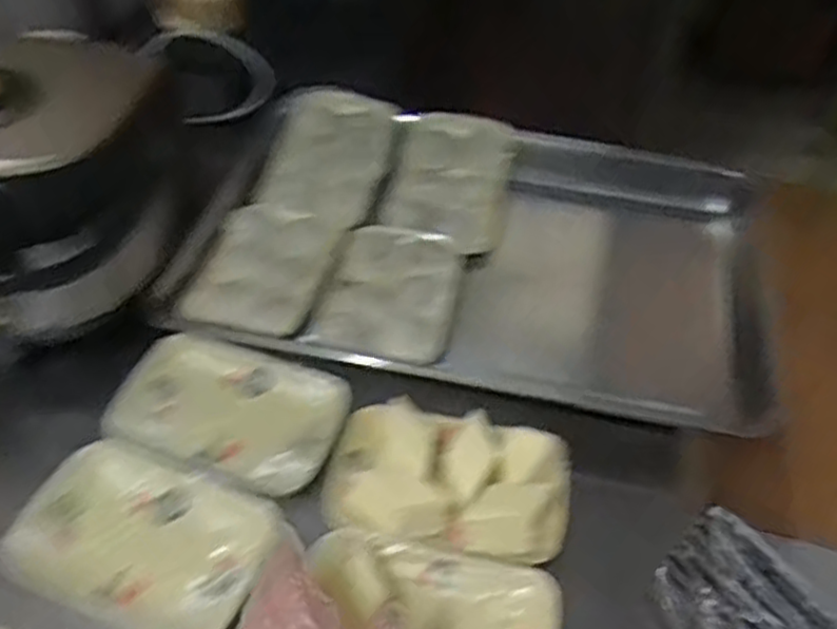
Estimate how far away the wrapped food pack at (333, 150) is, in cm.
93.1
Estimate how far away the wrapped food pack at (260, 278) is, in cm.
82.1
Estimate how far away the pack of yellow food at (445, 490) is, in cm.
64.4
